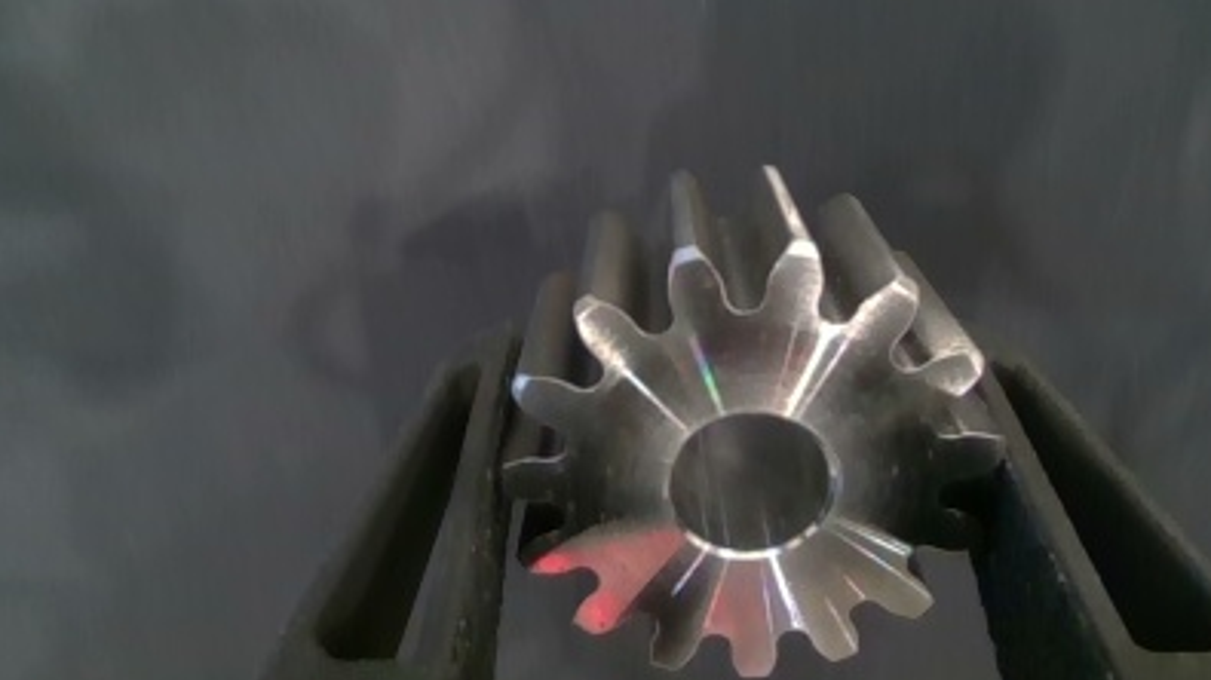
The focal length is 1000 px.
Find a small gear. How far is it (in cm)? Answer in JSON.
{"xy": [774, 430], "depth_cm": 9.8}
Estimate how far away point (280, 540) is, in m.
0.205
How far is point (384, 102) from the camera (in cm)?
16.1
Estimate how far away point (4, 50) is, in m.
0.158
